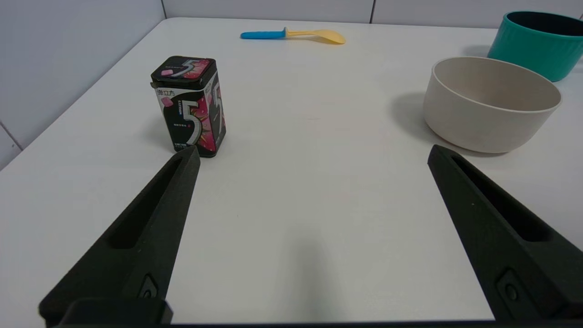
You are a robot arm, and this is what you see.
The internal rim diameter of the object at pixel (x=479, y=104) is 109 mm.
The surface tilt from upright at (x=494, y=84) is 10 degrees.
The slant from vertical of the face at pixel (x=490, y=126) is 9 degrees.
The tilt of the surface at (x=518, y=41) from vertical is 6 degrees.
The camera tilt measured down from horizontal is 42 degrees.
